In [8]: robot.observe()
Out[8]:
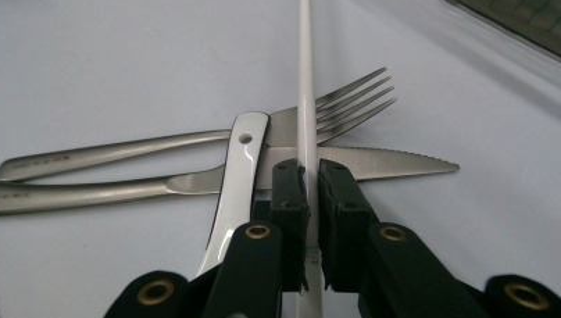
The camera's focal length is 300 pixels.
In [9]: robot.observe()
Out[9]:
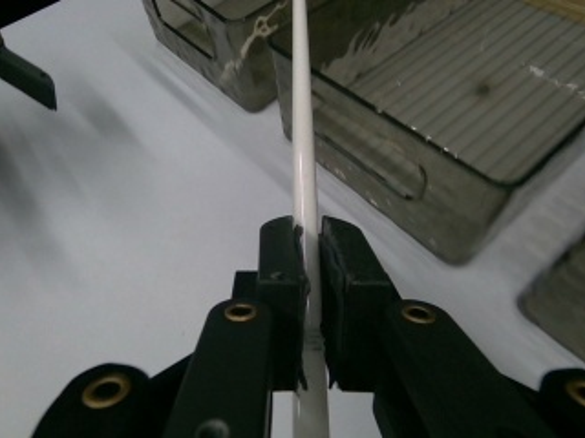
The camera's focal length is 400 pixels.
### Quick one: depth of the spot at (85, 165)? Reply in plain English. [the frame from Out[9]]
11.5 inches or so.

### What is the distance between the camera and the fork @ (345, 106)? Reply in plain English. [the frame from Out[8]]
It's 6.0 inches away.

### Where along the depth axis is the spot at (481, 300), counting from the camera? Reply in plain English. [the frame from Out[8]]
Its depth is about 2.2 inches.

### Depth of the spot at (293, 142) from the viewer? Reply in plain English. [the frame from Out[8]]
5.7 inches, roughly.

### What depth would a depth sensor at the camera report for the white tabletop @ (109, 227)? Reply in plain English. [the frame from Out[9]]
The camera is 10.2 inches from the white tabletop @ (109, 227).

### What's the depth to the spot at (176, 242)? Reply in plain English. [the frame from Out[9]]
Maybe 9.8 inches.

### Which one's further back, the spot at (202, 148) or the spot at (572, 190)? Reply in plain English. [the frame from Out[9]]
The spot at (202, 148) sits farther back.

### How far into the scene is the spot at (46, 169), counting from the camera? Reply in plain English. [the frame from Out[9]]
Maybe 11.6 inches.

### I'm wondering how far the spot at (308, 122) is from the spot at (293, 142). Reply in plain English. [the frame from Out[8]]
~1.2 inches

